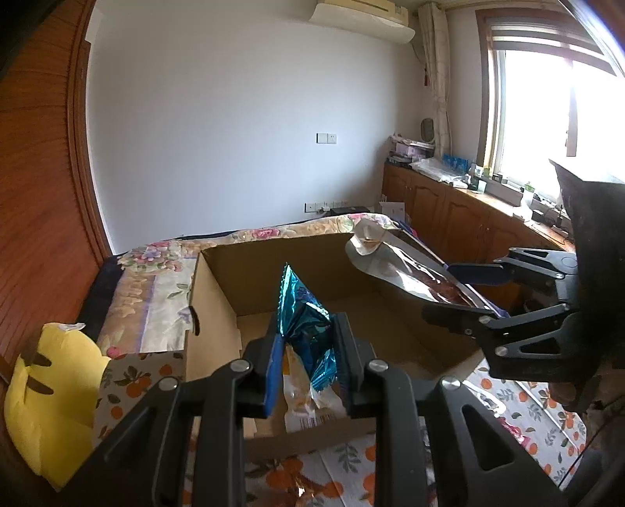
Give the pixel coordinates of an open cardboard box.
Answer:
[218,284]

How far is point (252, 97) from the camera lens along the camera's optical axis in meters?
1.43

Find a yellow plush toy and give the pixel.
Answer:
[50, 393]

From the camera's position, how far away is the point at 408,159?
1.78 m

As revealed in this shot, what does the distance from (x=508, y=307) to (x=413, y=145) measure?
1448mm

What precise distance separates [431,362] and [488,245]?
1.29 m

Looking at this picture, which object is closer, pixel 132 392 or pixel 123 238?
pixel 132 392

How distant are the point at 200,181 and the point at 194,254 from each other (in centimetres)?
94.2

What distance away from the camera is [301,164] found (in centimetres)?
184.1

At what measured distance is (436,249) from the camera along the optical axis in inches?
64.71

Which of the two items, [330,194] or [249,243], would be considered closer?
[249,243]

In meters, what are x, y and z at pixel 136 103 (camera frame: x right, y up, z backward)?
(-1.280, 1.133, -1.113)

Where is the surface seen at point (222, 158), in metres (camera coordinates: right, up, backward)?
(-0.673, 0.757, -1.608)

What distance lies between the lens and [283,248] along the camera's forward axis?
319 millimetres

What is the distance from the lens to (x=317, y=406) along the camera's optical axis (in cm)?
22.7

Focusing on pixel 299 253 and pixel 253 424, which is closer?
pixel 253 424

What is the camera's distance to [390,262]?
0.606ft

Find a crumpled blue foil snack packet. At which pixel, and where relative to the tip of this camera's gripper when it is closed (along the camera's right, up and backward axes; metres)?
(303,311), offset (-0.003, 0.010, 0.020)

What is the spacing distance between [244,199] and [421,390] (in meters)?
1.94

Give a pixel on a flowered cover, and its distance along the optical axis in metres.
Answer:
[157,281], 0.776 metres

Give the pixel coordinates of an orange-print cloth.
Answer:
[527, 412]

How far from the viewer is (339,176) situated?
6.554 feet
